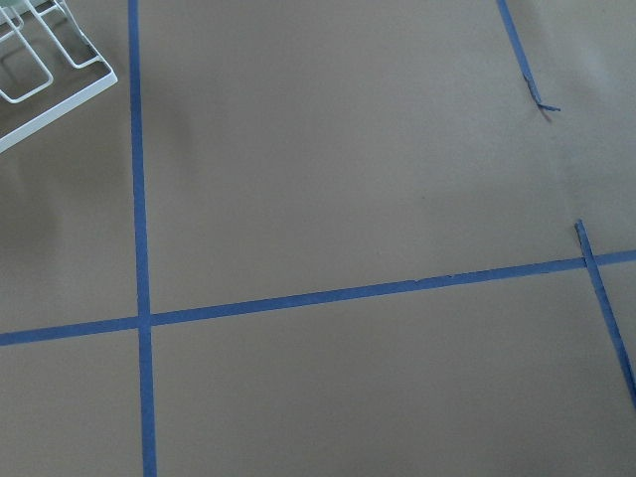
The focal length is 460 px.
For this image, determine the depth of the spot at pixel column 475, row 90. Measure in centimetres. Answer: about 47.6 centimetres
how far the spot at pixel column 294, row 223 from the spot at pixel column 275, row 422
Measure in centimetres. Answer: about 16.9 centimetres
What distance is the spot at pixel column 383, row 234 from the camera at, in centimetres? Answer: about 42.1 centimetres
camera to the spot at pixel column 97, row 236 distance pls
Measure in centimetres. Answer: about 40.2 centimetres
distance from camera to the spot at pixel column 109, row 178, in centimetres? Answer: about 41.9 centimetres
